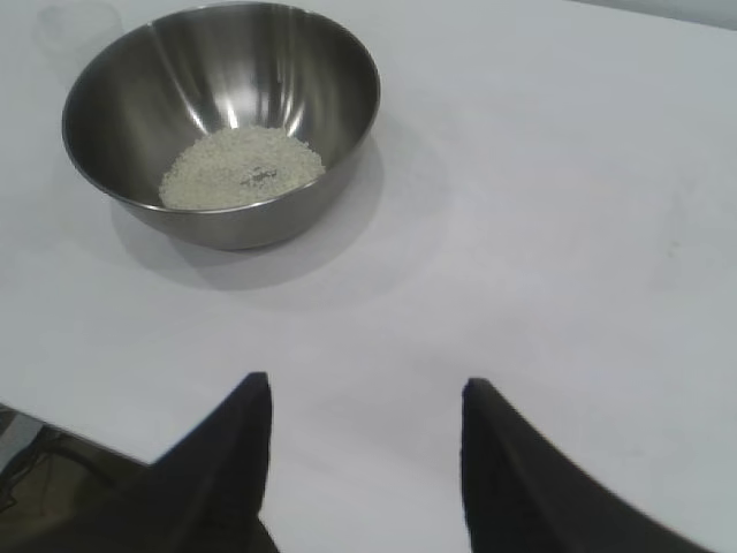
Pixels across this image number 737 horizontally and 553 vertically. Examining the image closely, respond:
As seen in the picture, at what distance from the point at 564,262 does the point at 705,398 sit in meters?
0.089

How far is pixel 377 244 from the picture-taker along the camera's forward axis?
0.319m

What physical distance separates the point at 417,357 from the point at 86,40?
0.339m

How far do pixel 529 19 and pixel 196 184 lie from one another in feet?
0.886

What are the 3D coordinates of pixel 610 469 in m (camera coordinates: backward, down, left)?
(-0.250, 0.086, -0.100)

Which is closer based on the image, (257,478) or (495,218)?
(257,478)

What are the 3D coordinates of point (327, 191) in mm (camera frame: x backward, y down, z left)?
(-284, -35, 22)

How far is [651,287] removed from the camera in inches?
11.83

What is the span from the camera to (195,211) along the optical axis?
0.255 metres

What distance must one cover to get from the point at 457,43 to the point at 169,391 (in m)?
0.300

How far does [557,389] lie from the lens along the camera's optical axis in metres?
0.270

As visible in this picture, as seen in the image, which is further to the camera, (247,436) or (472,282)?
(472,282)

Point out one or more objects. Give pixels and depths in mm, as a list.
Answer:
- bowl (301, 81): 347 mm

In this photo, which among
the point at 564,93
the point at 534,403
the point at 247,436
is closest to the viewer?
the point at 247,436

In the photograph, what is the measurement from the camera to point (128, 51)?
0.320 m

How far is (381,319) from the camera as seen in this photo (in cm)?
29.3

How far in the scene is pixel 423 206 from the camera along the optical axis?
13.13 inches

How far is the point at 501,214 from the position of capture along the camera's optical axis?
32.9 cm
